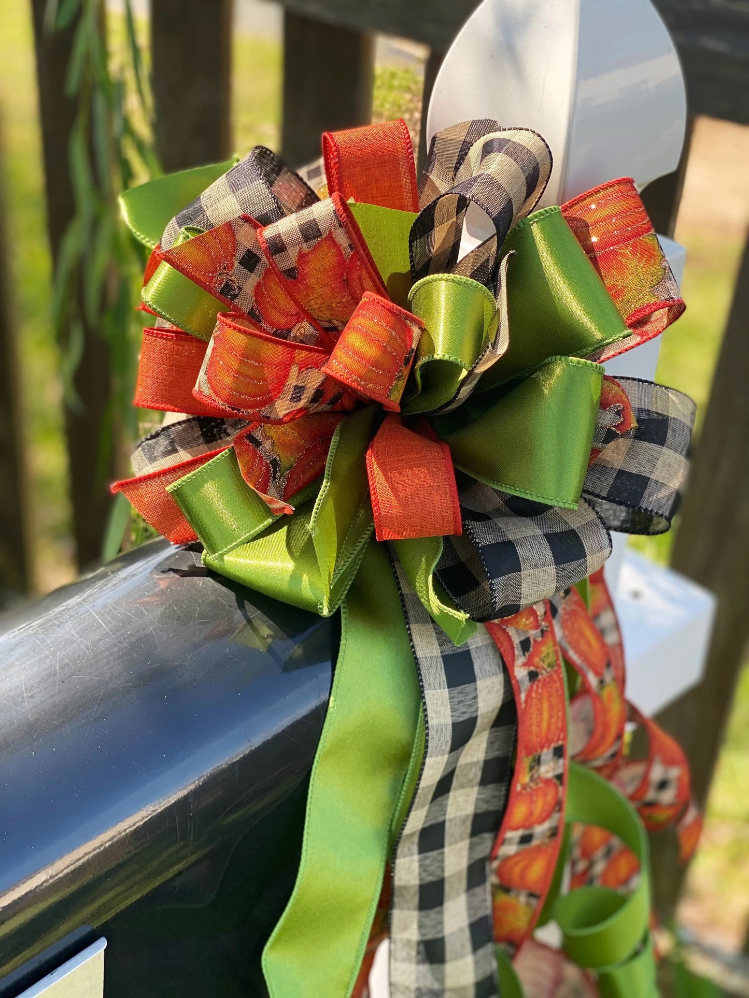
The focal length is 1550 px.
(1) Quick check: the green ribbon loop near (603,908) wider than 1 inch? True or false?
Solution: true
(2) Find the true width of the black and white plaid ribbon near (517,550). Round it.
Solution: approximately 2 inches
(3) Wider than 6 inches? I mean the decorative bow near (426,372). True or false?
Solution: true
(4) I'd like to know which is nearer the camera: the green ribbon loop near (603,908) or the black and white plaid ribbon near (517,550).
Solution: the black and white plaid ribbon
(5) Based on this photo, what's the distance between the green ribbon loop near (603,908) and the black and white plaid ribbon near (517,550)? Round it.
Solution: approximately 12 inches
